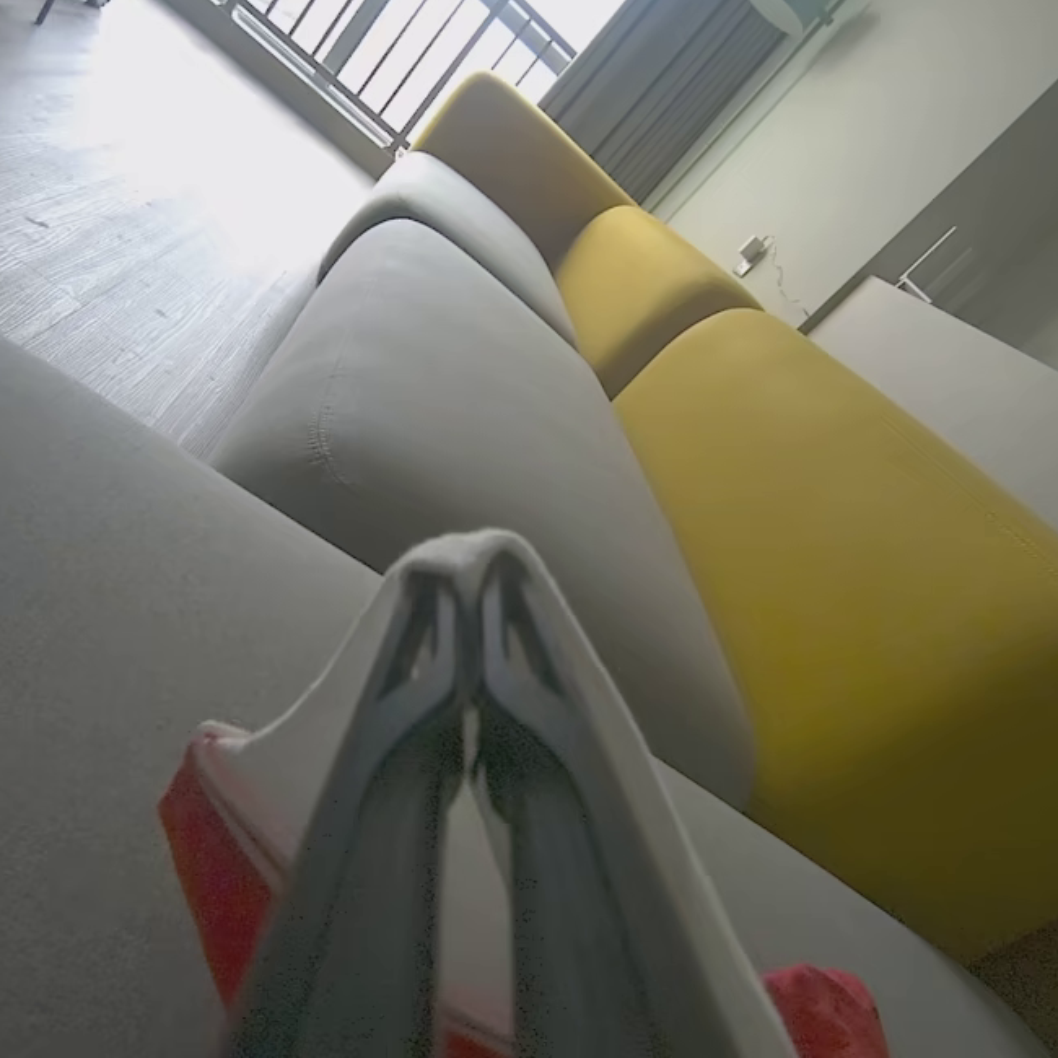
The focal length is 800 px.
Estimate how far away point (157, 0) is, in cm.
306.9
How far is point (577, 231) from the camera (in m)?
2.695
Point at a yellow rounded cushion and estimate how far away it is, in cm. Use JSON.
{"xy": [988, 718], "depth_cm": 69.4}
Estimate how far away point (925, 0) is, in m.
2.397
